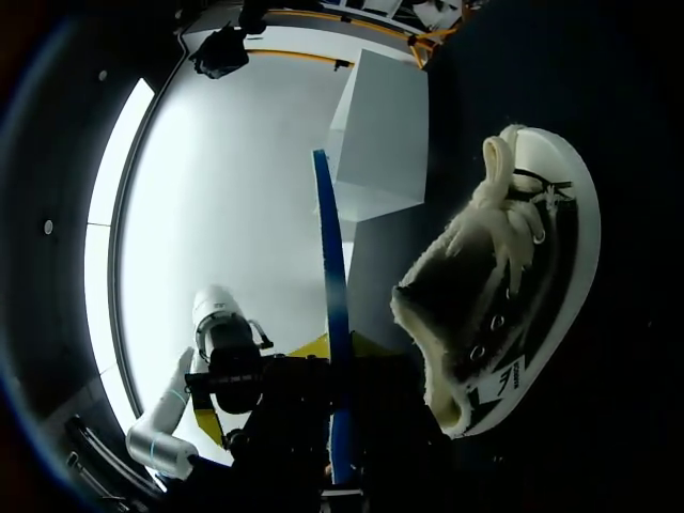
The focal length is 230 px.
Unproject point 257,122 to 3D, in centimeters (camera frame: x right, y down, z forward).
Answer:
(-63.5, -96.6, 137.3)

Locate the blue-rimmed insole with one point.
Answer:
(324, 234)

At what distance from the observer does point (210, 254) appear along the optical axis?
139.7cm

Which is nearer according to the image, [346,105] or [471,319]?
[471,319]

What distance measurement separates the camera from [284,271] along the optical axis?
4.874 feet

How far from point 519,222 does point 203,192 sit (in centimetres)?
172.5

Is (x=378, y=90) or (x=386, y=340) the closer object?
(x=378, y=90)

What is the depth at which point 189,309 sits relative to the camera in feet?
4.55

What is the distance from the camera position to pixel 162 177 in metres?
1.28

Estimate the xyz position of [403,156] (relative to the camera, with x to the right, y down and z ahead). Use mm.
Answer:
(92, -149, 317)

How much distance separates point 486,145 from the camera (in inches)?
3.81

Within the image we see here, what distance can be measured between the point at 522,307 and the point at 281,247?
58.07 inches

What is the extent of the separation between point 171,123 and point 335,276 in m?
2.17

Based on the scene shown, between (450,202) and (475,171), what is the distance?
0.06 meters

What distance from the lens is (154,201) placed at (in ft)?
4.21

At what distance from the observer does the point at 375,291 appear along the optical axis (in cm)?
47.3

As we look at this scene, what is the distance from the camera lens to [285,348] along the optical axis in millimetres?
1507

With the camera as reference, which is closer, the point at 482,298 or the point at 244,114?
the point at 482,298
